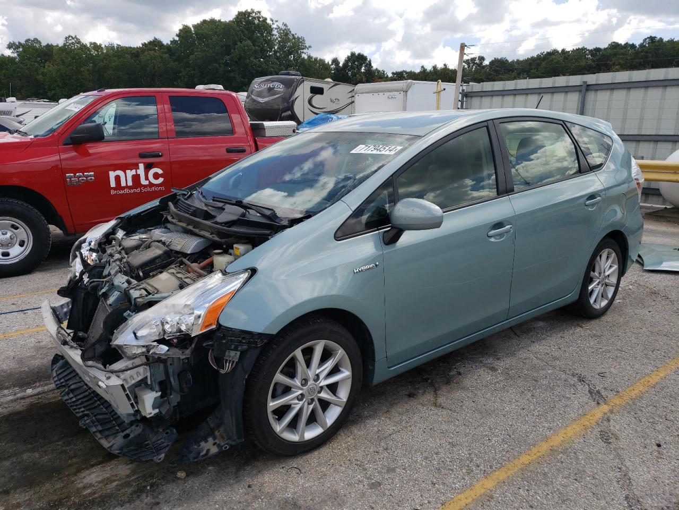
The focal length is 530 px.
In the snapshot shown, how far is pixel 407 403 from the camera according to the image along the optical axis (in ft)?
10.5

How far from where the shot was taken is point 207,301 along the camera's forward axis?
7.72ft

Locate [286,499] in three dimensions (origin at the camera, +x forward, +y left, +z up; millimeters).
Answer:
(2387, 240, -1107)

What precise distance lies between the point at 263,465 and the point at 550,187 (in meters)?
2.64

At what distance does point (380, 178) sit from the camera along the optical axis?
2.89m

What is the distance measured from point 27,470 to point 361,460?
1.65 metres

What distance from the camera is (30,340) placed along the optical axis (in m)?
4.08

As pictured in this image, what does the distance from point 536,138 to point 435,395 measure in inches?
76.9

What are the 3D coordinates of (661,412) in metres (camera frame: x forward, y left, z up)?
(3.12, -1.92, -0.93)

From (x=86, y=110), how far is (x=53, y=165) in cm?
74

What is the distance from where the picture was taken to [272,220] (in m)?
2.84

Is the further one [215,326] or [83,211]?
[83,211]

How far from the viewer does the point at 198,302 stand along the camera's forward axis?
2352 millimetres

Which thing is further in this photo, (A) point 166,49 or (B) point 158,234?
(A) point 166,49

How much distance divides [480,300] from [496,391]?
24.0 inches

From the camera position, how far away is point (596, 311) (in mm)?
4449

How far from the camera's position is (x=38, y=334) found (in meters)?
4.19

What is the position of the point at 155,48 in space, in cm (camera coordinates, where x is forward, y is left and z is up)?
(7719, 2708, 3028)

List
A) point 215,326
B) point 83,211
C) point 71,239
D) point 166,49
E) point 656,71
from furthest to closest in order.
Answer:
point 166,49 > point 656,71 > point 71,239 > point 83,211 > point 215,326

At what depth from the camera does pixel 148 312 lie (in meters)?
2.36

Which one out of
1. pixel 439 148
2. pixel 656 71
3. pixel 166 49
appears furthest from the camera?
pixel 166 49

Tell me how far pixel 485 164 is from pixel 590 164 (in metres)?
1.23

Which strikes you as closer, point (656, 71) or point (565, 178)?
point (565, 178)
